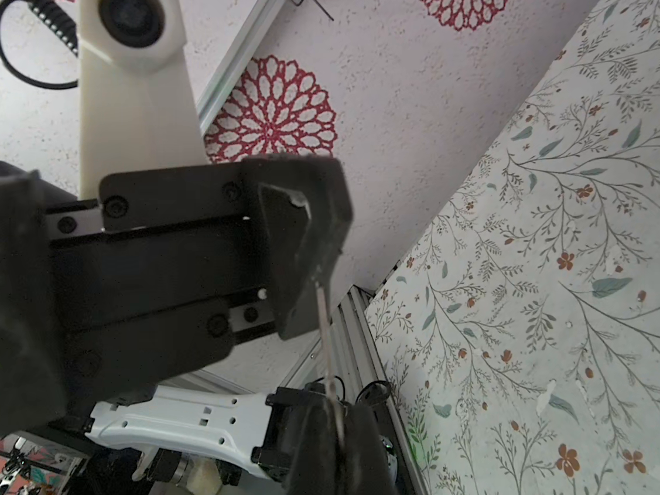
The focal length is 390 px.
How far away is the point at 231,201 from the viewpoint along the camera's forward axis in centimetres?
15.5

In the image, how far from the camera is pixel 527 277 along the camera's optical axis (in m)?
0.414

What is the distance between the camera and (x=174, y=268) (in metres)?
0.146

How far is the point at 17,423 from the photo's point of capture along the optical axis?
0.352 feet

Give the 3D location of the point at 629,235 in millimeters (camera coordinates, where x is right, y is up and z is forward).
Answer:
(266, 11, 341)

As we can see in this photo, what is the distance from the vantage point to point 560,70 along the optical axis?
0.511 m

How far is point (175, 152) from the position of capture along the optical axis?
15.7 cm

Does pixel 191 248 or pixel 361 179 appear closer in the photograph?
pixel 191 248

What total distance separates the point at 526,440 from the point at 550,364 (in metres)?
0.063

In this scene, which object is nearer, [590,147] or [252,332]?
[252,332]

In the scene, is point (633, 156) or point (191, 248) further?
point (633, 156)

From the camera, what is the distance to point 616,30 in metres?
0.454

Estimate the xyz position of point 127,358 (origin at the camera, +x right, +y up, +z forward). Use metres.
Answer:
(-0.065, -0.033, 0.133)

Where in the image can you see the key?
(326, 344)

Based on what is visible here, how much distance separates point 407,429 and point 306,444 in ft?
1.384

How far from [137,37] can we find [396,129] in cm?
52.1

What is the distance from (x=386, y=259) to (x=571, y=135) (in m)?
0.357

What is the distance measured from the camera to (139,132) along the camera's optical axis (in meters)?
0.151
